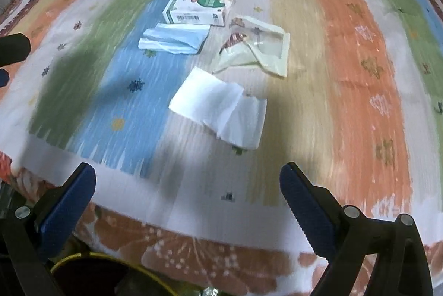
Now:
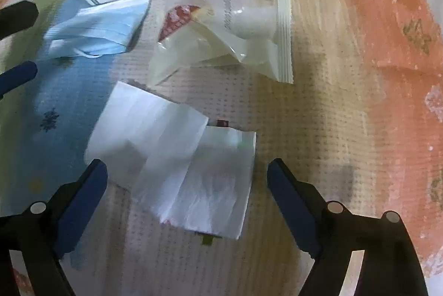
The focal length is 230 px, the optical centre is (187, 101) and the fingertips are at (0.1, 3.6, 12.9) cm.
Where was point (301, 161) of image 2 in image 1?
[289, 116]
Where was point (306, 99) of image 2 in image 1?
[293, 88]
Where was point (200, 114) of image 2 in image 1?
[239, 87]
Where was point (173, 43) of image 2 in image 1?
[230, 51]
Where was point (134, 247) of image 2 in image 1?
[194, 156]
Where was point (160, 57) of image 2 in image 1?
[220, 58]
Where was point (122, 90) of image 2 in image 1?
[197, 72]
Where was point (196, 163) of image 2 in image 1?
[236, 110]
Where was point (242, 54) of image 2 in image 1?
[264, 62]
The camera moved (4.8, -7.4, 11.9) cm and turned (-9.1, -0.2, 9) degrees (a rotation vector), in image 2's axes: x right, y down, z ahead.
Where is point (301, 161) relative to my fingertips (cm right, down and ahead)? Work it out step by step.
Same point in image 1: (289, 116)
Lens distortion: large, but it has little effect on this depth
Without the rotation = (289, 116) rotated by (9.1, 0.2, -9) degrees = (289, 63)
Parallax in y = 63 - 161 = -98 px
Pixels from centre = 63 - 101 = -38 px
Depth = (focal length * move down - pixels from centre * move ahead) / parallax = (230 * (-7.4) - (-38) * 11.9) / (-98) = (-1702 - (-452.2)) / (-98) = -1249.8 / (-98) = 12.8 cm
Right of the camera ≈ 7.2 cm
Down from the camera ≈ 3.7 cm
Offset = (right, down, depth) - fingertips = (7.2, 3.7, 12.8) - (0.1, 3.6, 12.9) = (7.1, 0.1, -0.1) cm
Is that point where the fingertips would close? no
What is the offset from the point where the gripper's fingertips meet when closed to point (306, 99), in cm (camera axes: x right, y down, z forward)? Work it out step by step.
Same point in image 1: (293, 88)
Lens distortion: too large to triangulate
Estimated depth ≈ 13.2 cm
Right of the camera ≈ 7.6 cm
Down from the camera ≈ -0.2 cm
Offset = (right, down, depth) - fingertips = (7.6, -0.2, 13.2) - (0.1, 3.6, 12.9) = (7.5, -3.8, 0.3) cm
Is that point where the fingertips would close? no
